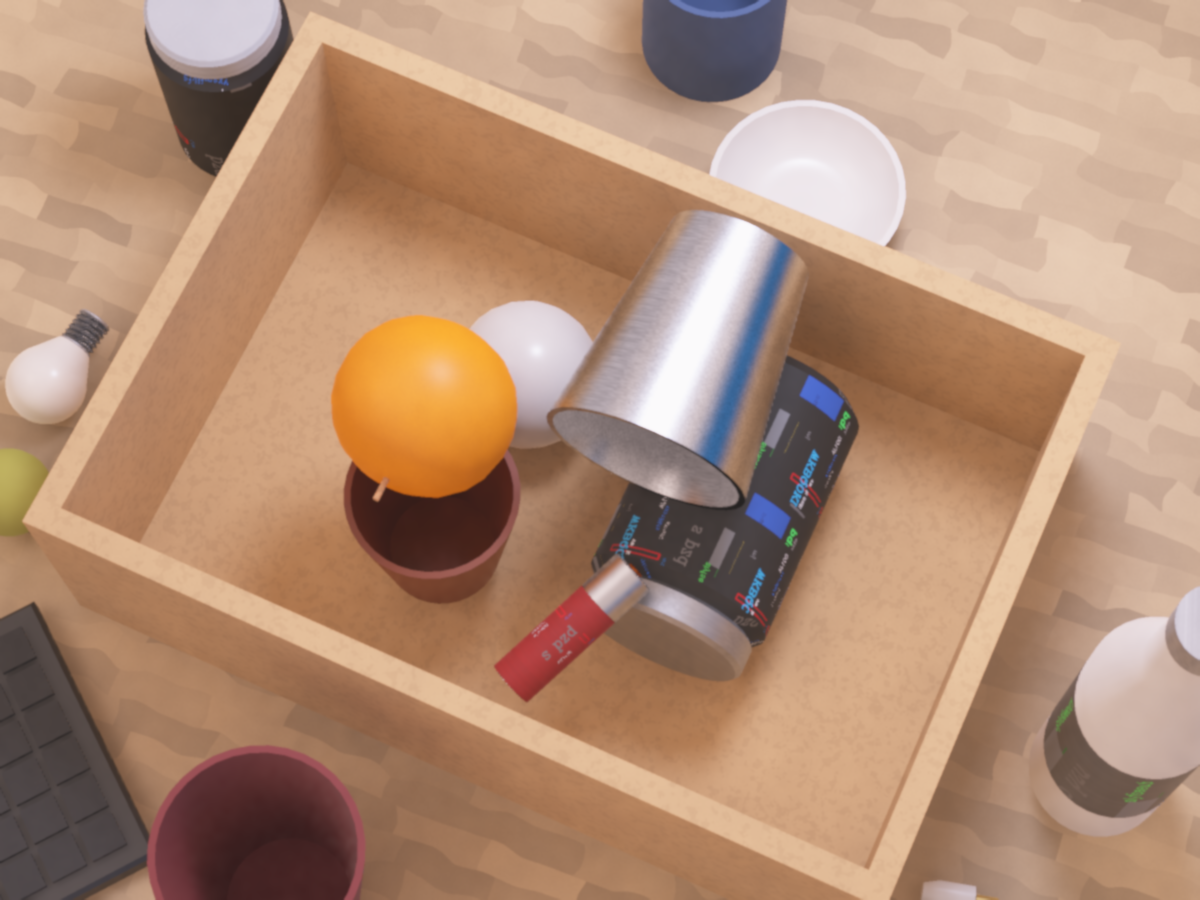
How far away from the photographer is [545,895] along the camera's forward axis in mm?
1086

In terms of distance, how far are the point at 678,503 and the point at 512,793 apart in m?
0.15

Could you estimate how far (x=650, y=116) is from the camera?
47.88 inches

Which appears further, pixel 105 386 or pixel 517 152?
pixel 517 152

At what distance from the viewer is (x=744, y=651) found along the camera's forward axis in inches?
41.95

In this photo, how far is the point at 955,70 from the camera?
1.23m

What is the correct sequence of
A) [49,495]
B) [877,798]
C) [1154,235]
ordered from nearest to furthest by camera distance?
[49,495] → [877,798] → [1154,235]

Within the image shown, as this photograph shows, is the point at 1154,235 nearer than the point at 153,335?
No

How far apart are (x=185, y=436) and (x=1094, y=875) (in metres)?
0.45

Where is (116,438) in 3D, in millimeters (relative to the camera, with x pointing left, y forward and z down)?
(203, 1051, -5)

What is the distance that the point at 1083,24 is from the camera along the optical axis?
1233mm

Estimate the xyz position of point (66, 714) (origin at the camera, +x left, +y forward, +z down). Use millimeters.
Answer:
(235, 1100, 116)

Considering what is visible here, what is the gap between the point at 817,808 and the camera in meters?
1.10

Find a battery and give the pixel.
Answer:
[572, 628]

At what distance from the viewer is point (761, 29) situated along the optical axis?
45.89 inches

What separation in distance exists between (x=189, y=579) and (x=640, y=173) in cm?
25.9

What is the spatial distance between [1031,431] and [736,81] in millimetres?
223

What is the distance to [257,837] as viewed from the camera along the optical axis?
42.47 inches

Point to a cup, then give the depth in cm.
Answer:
(688,363), 99.2 cm
